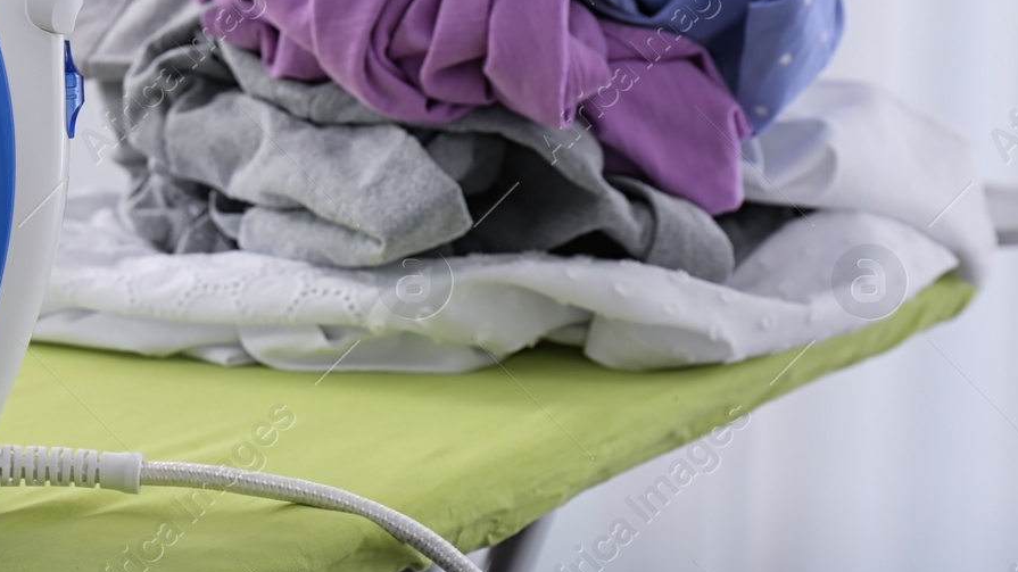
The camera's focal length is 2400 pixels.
Could you estimate how far the white cord plug sleeve at (57, 467) is from the camera? Reply in plain English. Answer: The white cord plug sleeve at (57, 467) has a depth from the camera of 27.9 in.
Checking: how far is the white cord plug sleeve at (57, 467) from the gray folded garment at (347, 160)? Reply in plain English. Answer: The gray folded garment at (347, 160) lies at a distance from the white cord plug sleeve at (57, 467) of about 8.7 in.
